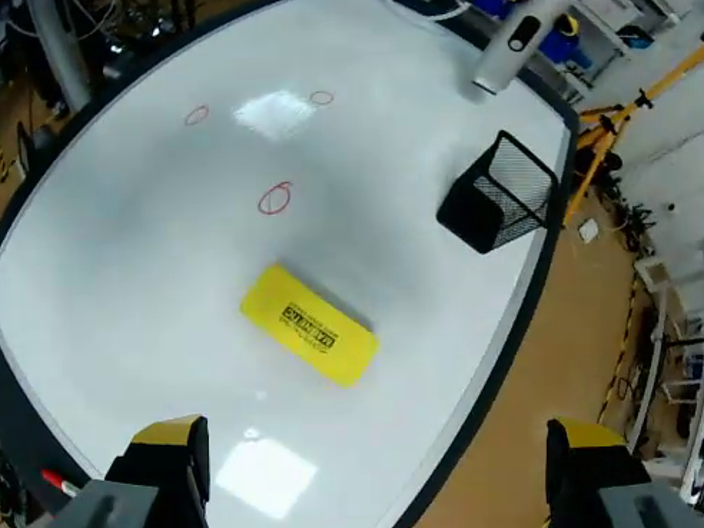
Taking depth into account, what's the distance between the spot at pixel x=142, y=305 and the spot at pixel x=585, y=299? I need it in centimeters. Around 191.9 centimeters.
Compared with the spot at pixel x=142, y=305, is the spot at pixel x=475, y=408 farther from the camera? Yes.
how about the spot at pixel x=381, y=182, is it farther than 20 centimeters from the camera Yes.
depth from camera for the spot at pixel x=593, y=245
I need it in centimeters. Around 150.0 centimeters.
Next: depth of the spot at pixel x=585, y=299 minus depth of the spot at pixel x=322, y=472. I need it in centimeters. Around 114.1 centimeters.
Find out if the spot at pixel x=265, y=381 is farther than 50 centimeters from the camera No.
